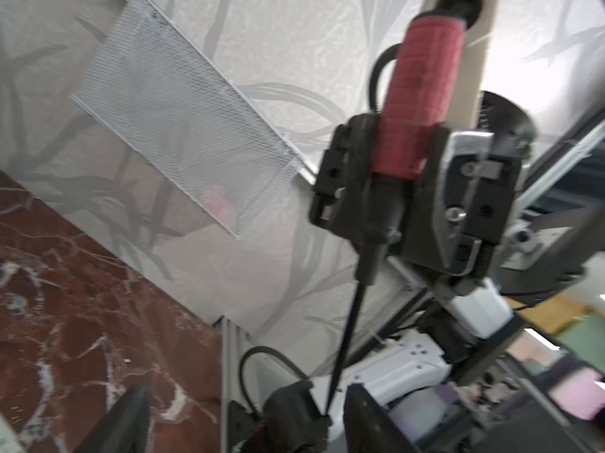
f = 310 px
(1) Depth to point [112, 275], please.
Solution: 20.2 in
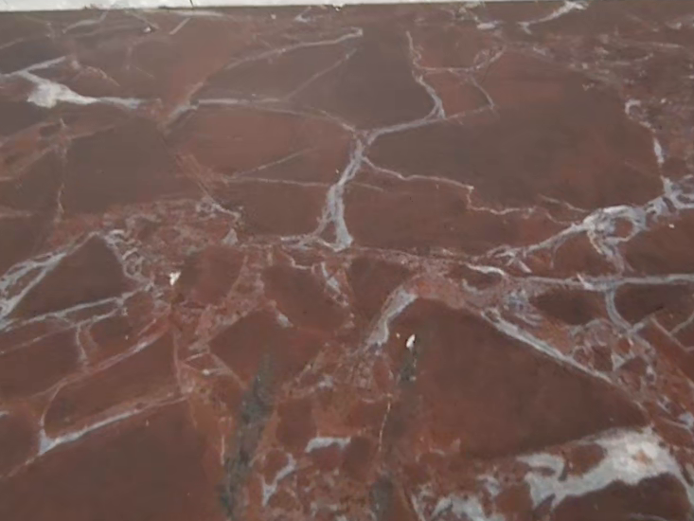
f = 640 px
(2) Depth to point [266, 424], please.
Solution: 8.9 in
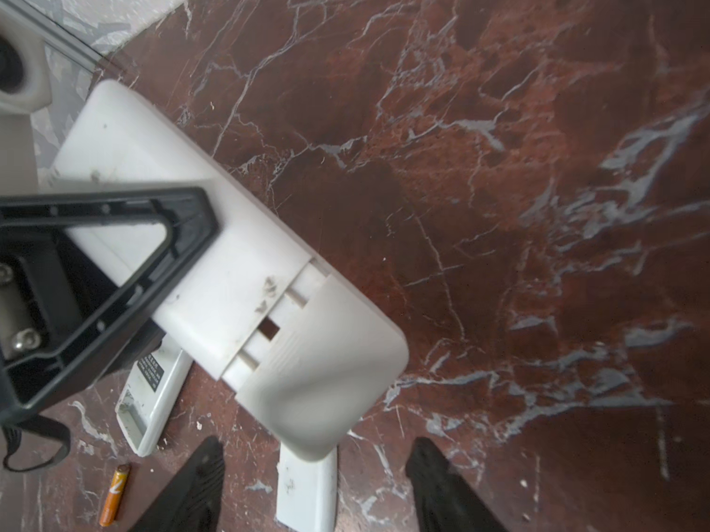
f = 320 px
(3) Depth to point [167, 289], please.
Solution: 3.7 in
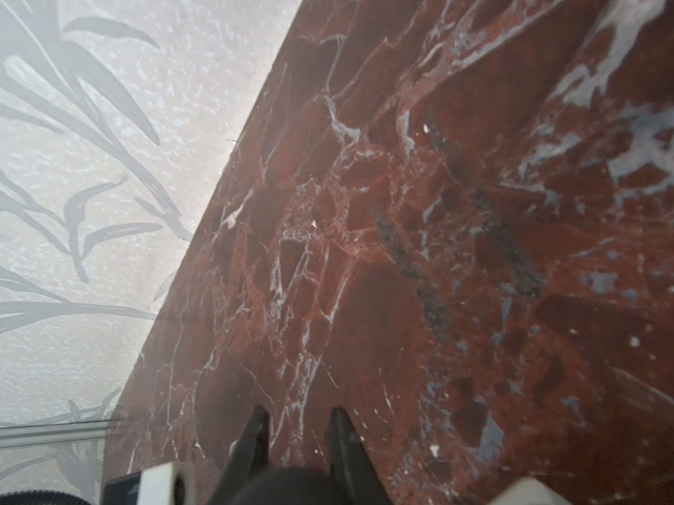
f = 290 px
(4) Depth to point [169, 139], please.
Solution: 15.9 in
